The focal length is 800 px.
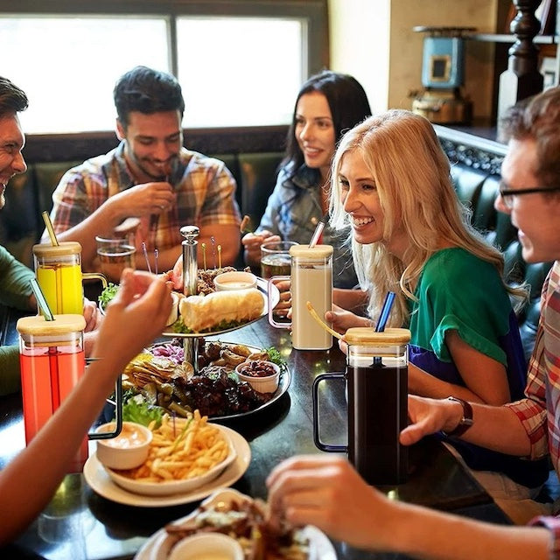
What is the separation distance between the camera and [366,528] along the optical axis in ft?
2.84

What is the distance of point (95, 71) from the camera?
3.78m

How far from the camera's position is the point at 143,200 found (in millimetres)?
2611

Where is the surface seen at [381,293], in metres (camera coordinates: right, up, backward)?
(0.26, -0.03, -2.04)

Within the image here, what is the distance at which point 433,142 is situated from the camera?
1.89 metres

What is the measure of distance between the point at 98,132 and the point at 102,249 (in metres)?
1.68

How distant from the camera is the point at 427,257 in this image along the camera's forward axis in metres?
1.82

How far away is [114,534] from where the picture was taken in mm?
1131

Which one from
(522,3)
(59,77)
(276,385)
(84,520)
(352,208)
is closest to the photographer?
(84,520)

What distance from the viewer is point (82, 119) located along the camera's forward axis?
3.83m

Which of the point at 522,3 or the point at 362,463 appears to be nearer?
the point at 362,463

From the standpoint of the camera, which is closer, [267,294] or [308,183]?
[267,294]

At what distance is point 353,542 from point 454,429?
0.61 m

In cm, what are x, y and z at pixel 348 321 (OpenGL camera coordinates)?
(17, -10, -195)

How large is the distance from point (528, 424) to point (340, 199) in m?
0.78

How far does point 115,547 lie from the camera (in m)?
1.10

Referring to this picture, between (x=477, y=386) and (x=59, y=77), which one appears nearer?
(x=477, y=386)

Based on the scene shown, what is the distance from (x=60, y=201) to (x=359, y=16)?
1.65 metres

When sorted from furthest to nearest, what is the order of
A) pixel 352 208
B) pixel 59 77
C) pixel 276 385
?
pixel 59 77
pixel 352 208
pixel 276 385

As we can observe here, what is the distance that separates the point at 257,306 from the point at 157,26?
8.58 feet

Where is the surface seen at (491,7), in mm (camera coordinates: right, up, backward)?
(918, 1184, -3494)

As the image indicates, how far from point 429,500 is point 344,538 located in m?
0.38

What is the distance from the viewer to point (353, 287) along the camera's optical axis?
8.73 ft
